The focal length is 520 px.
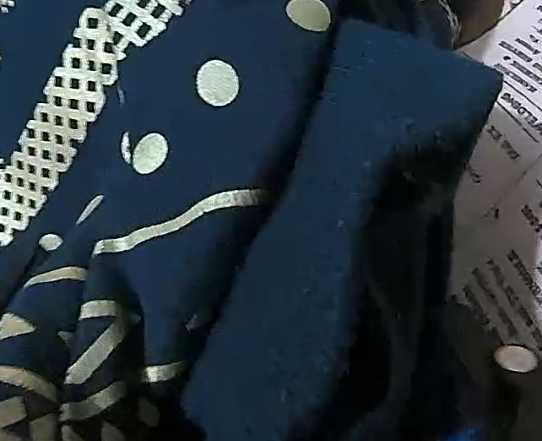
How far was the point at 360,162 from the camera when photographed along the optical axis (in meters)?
0.073

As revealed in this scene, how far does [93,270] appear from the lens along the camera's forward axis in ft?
0.268

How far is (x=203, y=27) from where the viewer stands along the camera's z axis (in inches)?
3.29

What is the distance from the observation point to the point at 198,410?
79mm

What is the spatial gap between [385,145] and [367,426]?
4.7cm

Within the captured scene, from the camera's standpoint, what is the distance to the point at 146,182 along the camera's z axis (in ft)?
0.271

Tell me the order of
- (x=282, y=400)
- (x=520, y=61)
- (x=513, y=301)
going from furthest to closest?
(x=520, y=61) > (x=513, y=301) > (x=282, y=400)

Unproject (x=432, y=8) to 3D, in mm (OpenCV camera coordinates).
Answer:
(44, -54, 126)

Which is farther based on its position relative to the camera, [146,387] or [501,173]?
[501,173]

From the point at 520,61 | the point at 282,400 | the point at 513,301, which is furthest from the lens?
the point at 520,61

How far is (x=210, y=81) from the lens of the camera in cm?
8.1

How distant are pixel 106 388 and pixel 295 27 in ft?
0.215

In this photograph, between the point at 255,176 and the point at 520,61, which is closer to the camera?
the point at 255,176

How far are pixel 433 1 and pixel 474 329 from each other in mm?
87

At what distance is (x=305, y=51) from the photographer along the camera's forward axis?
7.9cm

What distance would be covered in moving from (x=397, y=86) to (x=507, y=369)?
0.160ft

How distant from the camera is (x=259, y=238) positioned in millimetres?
79

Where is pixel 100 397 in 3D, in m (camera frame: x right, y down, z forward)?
(-0.026, 0.029, 0.077)

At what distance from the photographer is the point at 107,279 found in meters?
0.080

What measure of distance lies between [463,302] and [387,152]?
0.177 feet

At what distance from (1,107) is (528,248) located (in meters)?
0.128

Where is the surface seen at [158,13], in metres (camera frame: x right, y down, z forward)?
(-0.021, -0.038, 0.090)

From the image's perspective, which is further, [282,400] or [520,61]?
[520,61]
